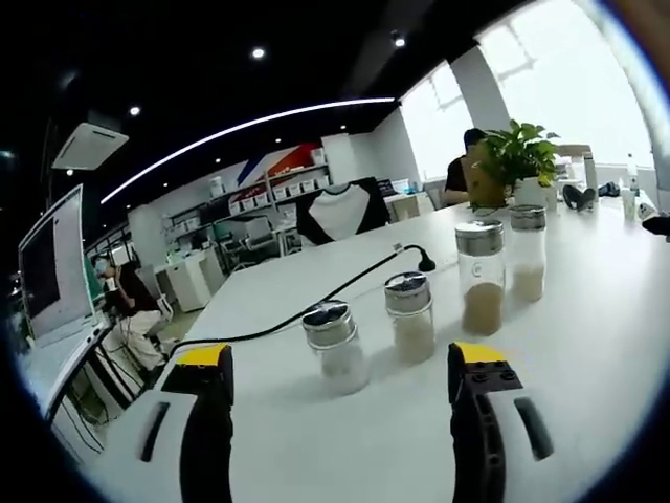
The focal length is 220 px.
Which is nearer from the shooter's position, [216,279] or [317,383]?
[317,383]

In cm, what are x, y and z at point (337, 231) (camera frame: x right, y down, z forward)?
(-2.4, -9.6, 109.0)

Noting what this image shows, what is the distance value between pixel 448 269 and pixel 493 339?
221mm

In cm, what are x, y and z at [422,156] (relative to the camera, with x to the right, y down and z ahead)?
(150.5, -176.3, 369.7)

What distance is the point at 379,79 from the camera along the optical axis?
2.929 m

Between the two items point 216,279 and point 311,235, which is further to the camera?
point 216,279

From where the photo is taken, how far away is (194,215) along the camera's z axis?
14.121ft

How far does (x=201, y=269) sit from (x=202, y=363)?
3642 mm

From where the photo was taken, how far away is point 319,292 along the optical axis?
0.461 metres

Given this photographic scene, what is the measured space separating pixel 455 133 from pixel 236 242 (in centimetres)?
449.4

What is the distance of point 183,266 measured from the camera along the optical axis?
246.1 centimetres

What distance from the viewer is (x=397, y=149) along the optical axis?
14.281ft

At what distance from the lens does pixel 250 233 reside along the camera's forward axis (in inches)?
160.03

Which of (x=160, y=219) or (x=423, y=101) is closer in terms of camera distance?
(x=423, y=101)

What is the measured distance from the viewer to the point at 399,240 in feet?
2.332

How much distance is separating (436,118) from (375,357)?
382.7cm

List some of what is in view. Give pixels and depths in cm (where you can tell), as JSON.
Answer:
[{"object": "potted plant", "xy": [519, 162], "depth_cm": 58.7}, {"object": "white table", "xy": [586, 346]}, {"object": "monitor", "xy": [51, 267]}, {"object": "black cable", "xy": [314, 304]}]

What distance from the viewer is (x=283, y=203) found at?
186.96 inches
